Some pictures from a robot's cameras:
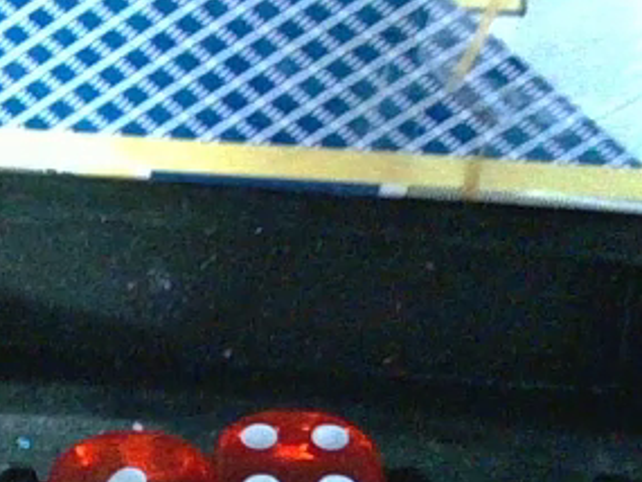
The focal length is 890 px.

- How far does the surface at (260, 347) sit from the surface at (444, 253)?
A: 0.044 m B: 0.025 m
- B
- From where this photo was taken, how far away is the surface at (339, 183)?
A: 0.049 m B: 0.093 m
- B
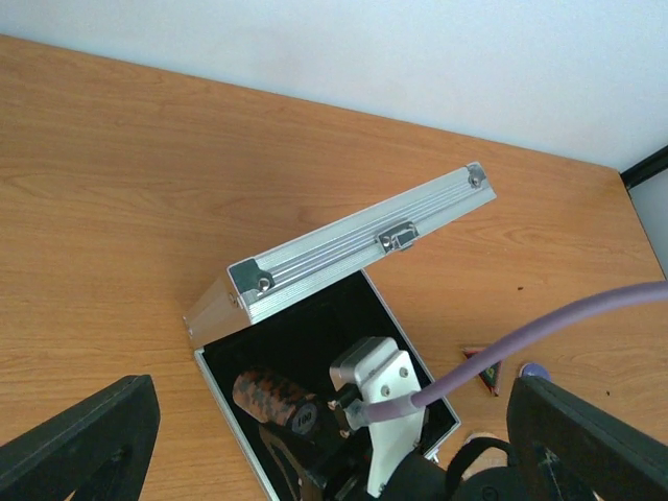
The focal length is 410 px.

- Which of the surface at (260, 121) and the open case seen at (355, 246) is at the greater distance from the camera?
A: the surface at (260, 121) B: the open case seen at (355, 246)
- A
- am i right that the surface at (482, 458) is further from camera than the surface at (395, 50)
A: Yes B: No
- B
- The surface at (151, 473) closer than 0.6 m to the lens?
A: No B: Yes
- B
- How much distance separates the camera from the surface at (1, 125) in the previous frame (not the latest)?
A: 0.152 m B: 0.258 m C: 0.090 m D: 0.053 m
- C
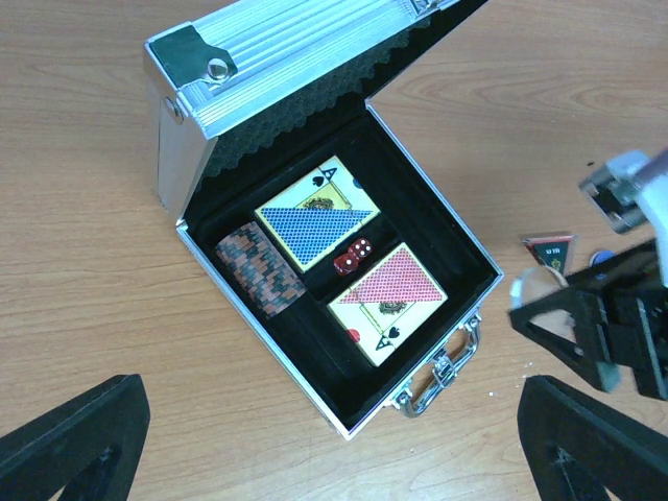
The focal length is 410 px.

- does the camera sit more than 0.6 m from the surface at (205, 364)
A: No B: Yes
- A
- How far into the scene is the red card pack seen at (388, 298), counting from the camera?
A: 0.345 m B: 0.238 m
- A
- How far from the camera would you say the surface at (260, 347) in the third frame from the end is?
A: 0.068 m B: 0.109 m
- B
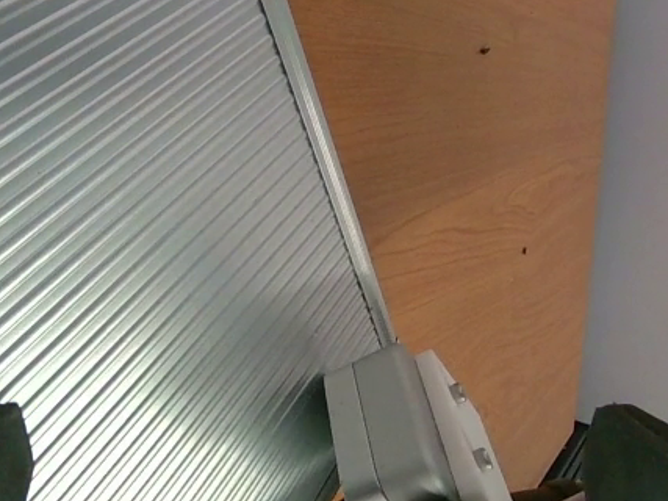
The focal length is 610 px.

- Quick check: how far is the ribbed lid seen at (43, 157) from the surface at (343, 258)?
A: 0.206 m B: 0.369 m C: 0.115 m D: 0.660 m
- C
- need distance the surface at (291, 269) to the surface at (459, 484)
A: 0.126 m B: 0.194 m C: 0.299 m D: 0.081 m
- D
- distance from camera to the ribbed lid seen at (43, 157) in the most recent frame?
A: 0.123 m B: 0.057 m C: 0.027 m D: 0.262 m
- A
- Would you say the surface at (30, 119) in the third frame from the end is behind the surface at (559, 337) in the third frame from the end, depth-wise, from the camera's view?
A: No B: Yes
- A
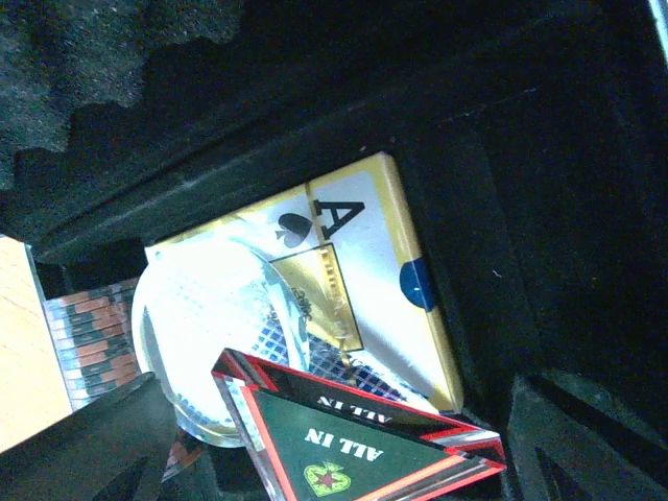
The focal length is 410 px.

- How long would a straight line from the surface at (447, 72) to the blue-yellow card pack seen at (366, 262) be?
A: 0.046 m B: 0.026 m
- A
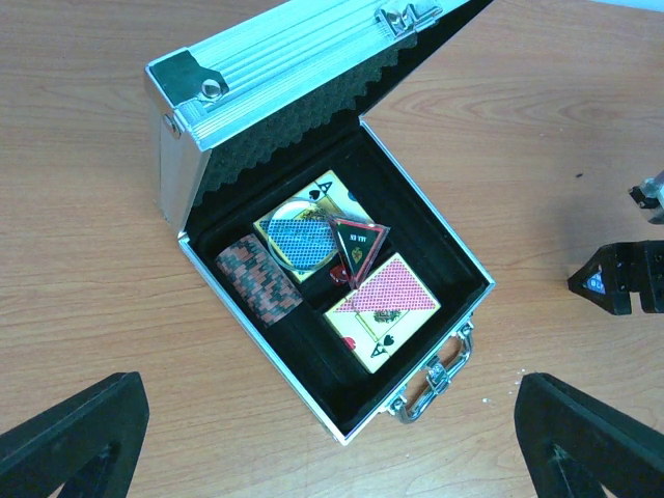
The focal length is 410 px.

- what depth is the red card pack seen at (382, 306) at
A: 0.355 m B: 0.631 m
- A
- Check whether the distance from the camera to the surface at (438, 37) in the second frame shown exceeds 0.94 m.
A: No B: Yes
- A
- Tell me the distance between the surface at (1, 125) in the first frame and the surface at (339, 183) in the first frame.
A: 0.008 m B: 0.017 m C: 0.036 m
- C
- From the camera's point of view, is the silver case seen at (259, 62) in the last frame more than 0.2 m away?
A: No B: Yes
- A
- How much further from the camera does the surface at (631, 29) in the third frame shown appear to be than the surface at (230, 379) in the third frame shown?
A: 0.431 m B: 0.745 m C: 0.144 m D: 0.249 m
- D
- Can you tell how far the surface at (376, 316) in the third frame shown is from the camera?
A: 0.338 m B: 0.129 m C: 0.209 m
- A
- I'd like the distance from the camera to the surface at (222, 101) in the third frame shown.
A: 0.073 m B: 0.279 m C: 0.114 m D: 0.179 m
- C
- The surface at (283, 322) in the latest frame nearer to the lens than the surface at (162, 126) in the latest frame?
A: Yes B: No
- B
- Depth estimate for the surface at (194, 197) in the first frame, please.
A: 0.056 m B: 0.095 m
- B
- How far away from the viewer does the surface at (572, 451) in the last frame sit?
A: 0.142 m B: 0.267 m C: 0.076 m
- C
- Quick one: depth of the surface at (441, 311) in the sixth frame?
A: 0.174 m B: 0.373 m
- B
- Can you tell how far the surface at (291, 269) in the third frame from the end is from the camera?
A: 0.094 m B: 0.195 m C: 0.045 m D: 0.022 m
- B
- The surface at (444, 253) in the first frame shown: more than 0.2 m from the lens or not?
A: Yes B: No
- B
